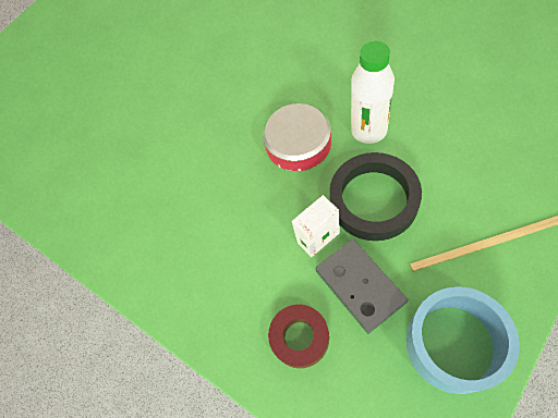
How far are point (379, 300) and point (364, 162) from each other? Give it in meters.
0.16 m.
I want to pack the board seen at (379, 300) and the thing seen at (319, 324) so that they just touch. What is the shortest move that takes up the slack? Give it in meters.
0.03 m.
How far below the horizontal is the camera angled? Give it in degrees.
64 deg.
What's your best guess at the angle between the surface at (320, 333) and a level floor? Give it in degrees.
0 deg.
